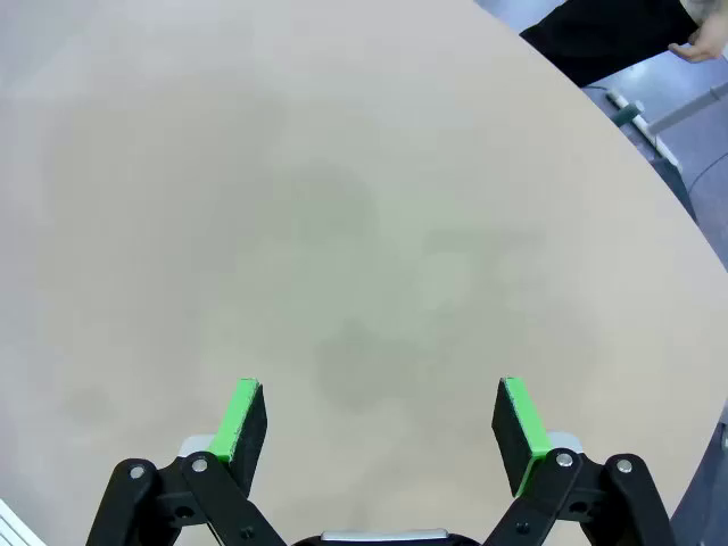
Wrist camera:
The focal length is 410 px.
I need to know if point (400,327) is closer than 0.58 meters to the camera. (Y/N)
Y.
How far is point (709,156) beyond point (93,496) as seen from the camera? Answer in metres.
1.343 meters.
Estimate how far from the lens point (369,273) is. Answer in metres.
0.269 meters.
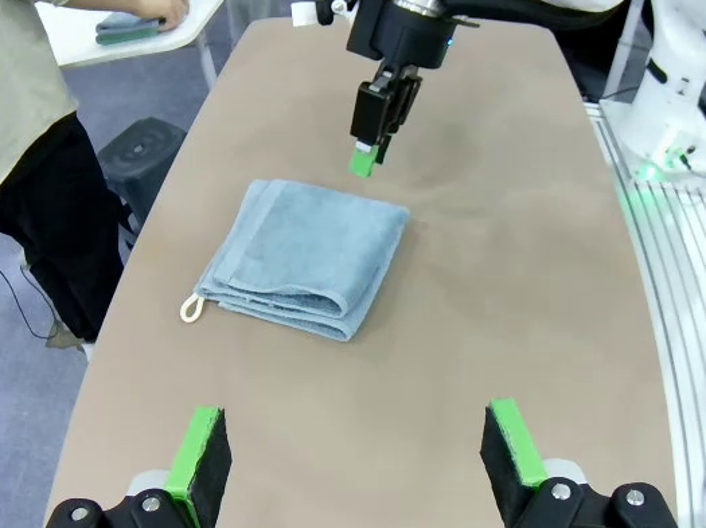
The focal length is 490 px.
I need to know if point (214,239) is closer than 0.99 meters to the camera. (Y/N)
Y.
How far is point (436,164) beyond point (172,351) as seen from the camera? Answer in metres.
0.139 meters.
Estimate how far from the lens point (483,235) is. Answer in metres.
0.535 meters.
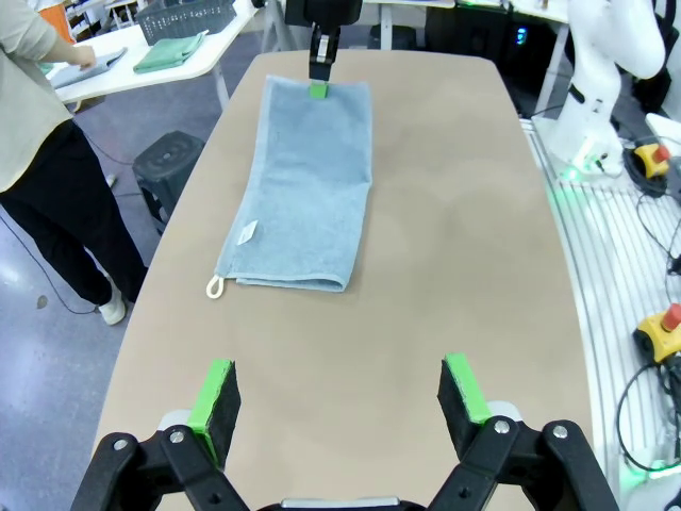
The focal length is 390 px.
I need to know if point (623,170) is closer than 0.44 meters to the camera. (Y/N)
N.
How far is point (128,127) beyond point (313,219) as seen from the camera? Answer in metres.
1.742 meters.
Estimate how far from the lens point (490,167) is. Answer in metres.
0.596 meters.
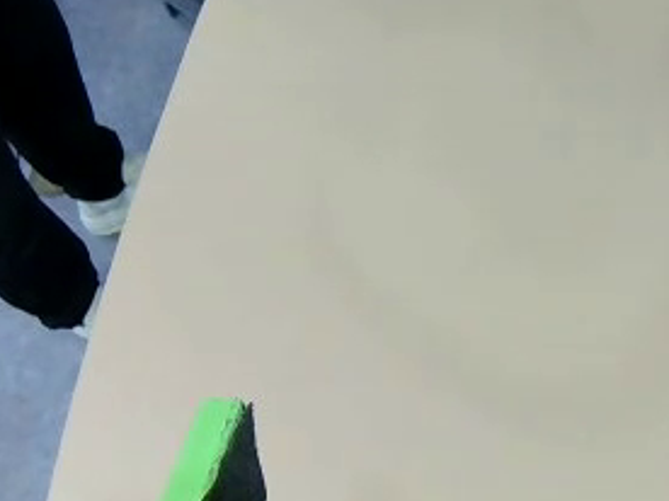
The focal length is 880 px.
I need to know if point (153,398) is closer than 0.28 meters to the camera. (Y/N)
N.
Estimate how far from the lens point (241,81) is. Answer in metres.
0.572 meters.
